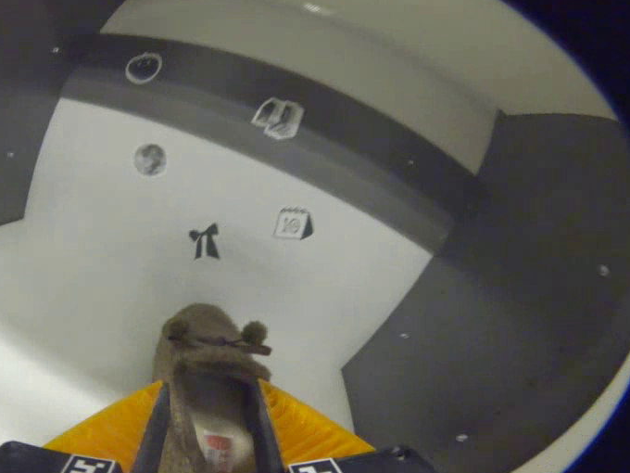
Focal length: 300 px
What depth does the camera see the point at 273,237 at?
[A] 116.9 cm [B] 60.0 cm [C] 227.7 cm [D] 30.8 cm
D
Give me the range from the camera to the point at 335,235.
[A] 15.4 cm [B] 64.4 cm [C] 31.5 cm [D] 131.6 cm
C
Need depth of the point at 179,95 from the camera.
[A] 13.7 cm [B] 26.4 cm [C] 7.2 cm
B
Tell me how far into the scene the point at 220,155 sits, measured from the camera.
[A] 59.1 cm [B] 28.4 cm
B
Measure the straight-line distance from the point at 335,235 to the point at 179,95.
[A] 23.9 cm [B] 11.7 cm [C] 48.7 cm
A
